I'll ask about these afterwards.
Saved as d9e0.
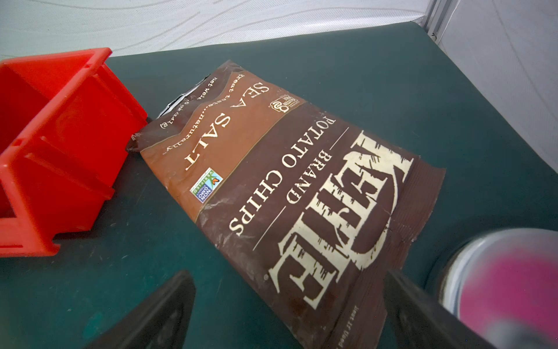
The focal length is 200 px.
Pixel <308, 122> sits 20 centimetres from the camera.
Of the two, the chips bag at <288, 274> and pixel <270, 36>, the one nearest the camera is the chips bag at <288, 274>.
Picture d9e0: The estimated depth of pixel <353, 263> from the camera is 14 centimetres.
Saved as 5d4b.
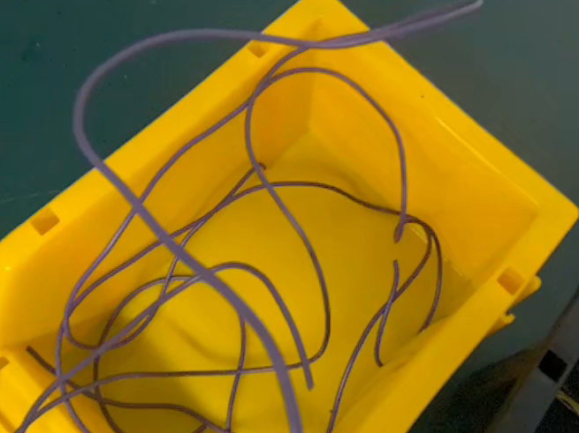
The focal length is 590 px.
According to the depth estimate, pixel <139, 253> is 23 centimetres from the camera.
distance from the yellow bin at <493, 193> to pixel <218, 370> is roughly 12 centimetres
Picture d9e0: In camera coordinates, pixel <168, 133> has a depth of 22 centimetres.
